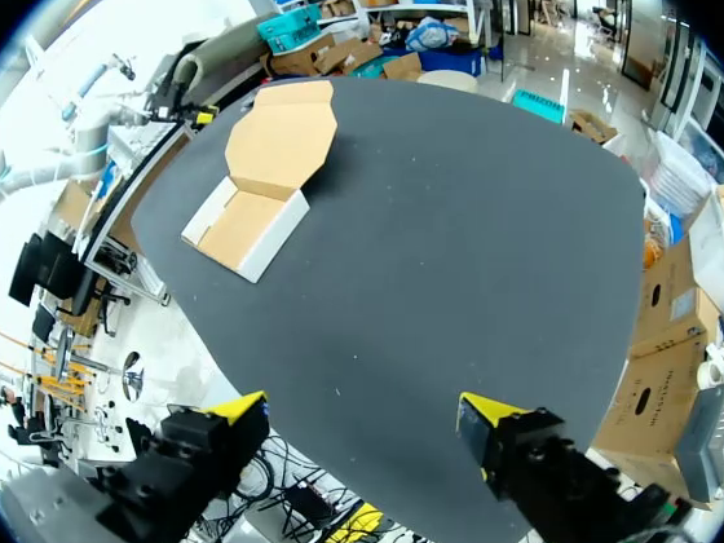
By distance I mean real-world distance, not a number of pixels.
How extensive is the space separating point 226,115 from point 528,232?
3.112ft

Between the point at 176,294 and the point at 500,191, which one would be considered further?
the point at 176,294

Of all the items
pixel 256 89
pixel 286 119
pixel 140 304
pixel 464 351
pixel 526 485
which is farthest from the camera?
pixel 140 304

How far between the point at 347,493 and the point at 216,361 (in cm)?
75.9

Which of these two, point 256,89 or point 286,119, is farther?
point 256,89

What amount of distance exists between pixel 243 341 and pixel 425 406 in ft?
0.798

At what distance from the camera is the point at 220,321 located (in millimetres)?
355

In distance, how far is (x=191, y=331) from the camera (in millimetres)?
1324

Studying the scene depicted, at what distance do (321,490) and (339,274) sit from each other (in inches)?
34.32

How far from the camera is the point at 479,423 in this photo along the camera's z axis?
83 millimetres

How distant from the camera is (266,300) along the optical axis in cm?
34.8

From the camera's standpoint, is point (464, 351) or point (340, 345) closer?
point (464, 351)

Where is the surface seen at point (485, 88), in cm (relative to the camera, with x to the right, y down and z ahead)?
(103.5, -157.5, 174.2)

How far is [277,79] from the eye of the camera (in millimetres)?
1762

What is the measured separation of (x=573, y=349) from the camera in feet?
0.740

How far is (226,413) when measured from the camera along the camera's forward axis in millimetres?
75

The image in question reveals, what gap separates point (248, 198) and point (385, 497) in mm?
504

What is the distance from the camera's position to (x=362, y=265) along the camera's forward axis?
0.334 metres

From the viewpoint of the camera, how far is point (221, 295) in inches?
14.76

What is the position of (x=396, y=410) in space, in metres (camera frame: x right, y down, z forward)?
(0.036, 0.141, 0.250)

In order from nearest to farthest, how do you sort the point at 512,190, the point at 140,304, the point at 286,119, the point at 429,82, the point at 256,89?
1. the point at 512,190
2. the point at 286,119
3. the point at 256,89
4. the point at 429,82
5. the point at 140,304

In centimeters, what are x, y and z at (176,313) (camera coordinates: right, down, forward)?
(-118.3, 24.4, 142.2)

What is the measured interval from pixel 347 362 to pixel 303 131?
1.085 feet
